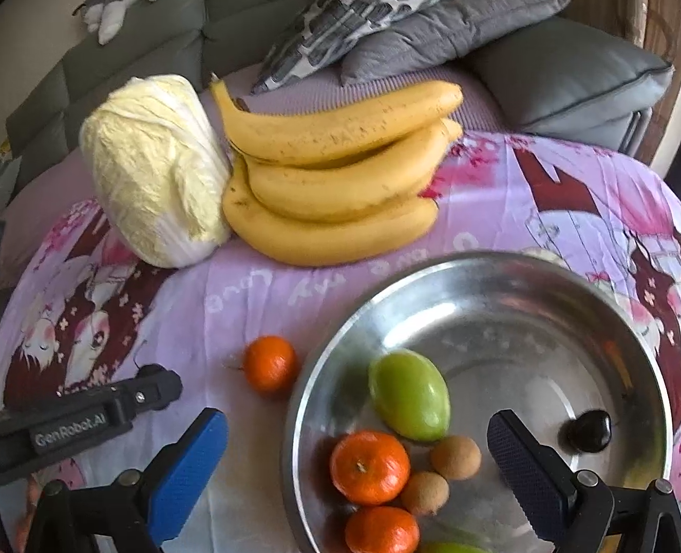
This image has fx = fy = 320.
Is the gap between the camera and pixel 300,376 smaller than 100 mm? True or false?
False.
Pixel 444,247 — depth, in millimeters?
Approximately 239 mm.
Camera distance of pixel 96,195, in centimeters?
Approximately 18.0 cm.
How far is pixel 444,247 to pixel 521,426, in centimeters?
Approximately 17.5 cm.
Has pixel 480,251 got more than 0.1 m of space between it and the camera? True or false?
True.
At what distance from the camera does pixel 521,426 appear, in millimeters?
Approximately 80 mm.
